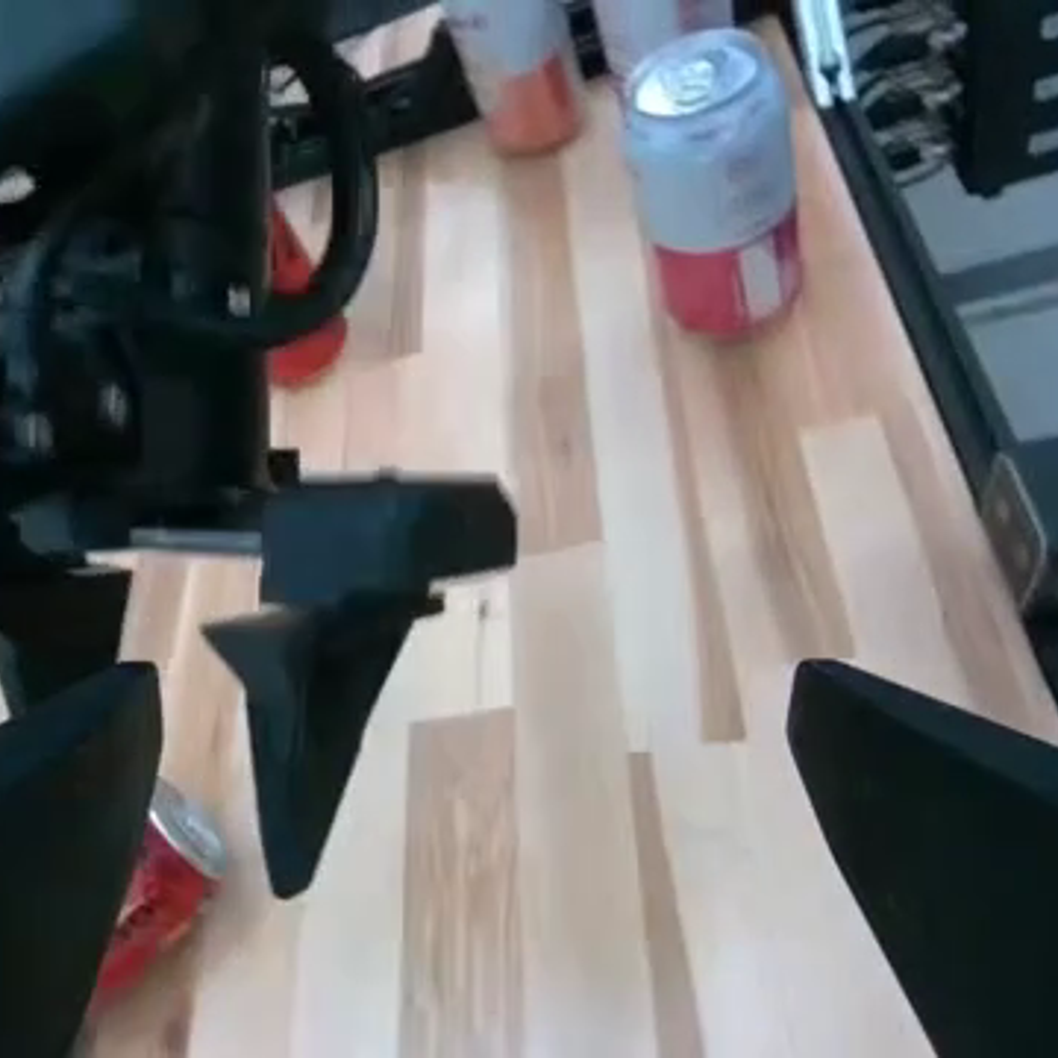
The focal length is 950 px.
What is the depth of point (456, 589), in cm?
43.1
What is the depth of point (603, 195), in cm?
55.2
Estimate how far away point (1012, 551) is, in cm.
31.8
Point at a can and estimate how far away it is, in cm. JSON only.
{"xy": [709, 104], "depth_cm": 37.2}
